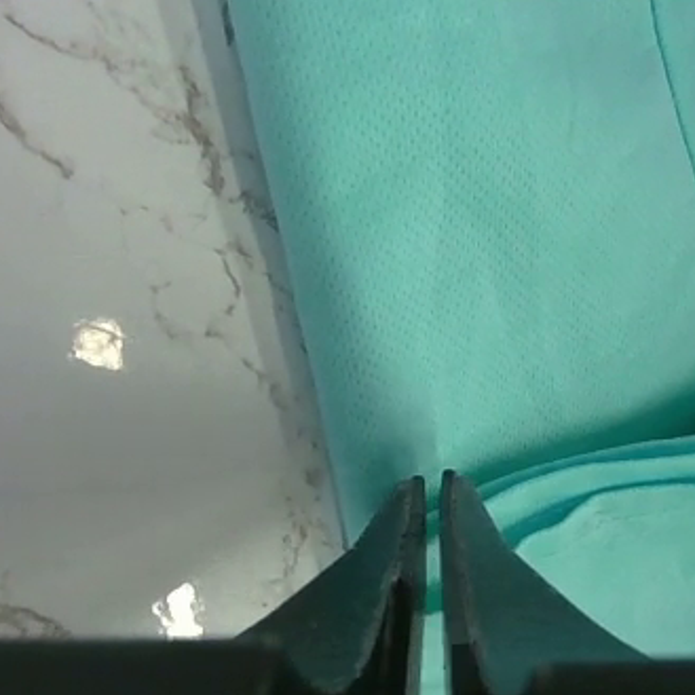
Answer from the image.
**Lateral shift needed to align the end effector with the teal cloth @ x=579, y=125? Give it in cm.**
2.9 right

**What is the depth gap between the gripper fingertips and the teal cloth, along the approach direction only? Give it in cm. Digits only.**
5.8

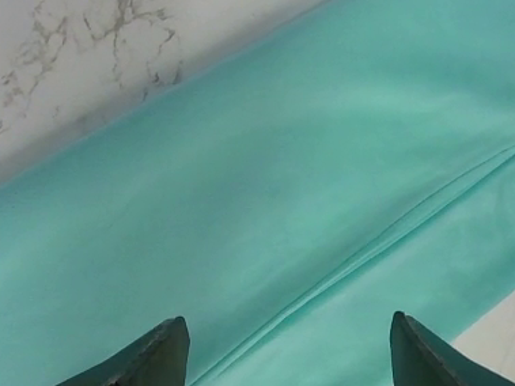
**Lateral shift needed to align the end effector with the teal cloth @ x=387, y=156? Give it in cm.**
5.2 right

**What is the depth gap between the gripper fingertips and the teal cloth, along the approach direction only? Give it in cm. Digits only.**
13.6

